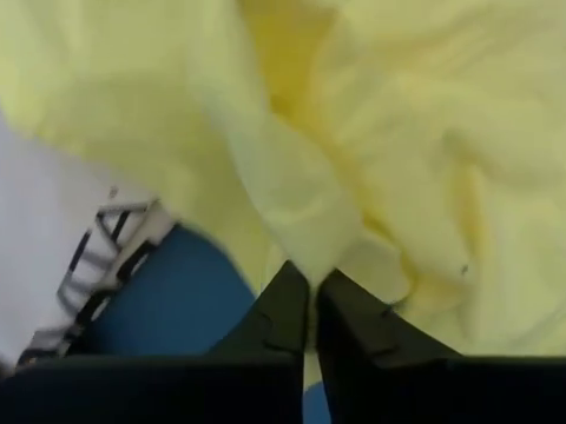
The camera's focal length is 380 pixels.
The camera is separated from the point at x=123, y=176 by 17.5 cm.
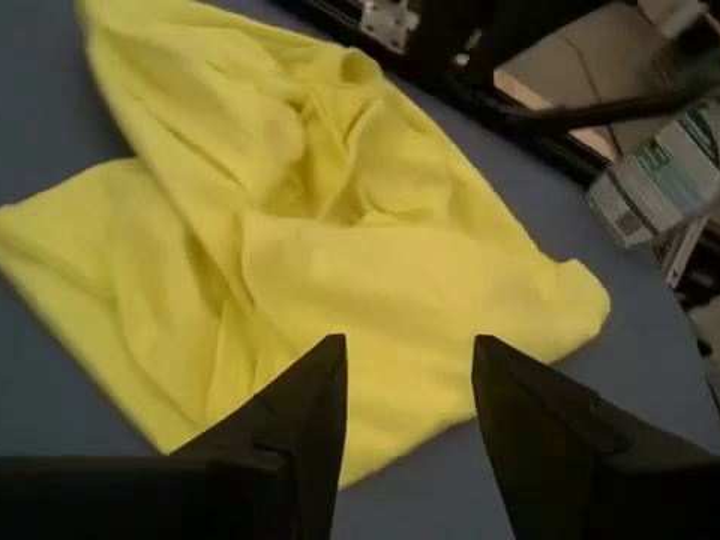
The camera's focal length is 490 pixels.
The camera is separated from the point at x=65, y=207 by 24.8 cm.
